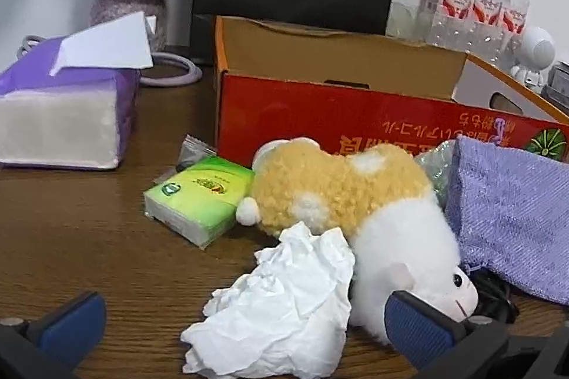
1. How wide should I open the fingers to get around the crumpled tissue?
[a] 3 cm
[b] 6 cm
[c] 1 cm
b
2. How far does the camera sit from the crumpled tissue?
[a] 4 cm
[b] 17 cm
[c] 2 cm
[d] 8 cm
b
